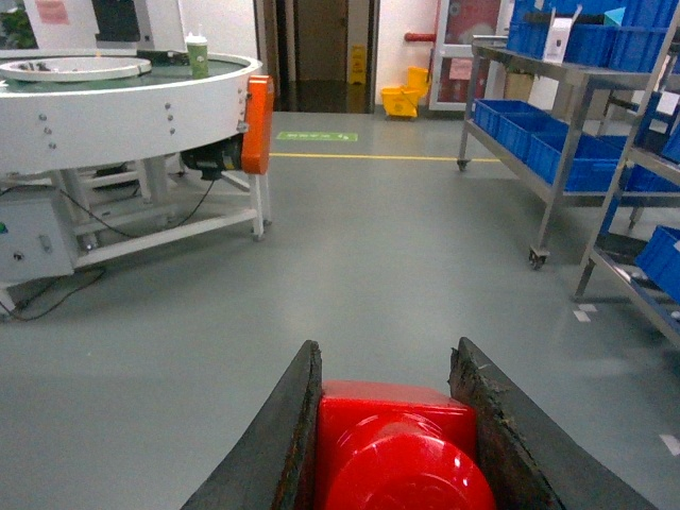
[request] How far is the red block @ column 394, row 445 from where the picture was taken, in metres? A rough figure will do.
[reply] Roughly 0.07 m from the viewpoint.
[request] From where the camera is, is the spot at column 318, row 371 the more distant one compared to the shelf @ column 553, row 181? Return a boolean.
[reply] False
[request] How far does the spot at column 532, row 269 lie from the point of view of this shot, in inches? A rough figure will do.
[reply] Estimated at 83 in.
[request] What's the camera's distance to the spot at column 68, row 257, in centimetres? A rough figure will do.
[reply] Maybe 165 cm.
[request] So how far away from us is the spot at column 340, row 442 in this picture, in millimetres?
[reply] I'd estimate 81 mm.
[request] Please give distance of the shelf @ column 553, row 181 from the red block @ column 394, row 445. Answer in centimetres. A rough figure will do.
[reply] Looks like 221 cm.
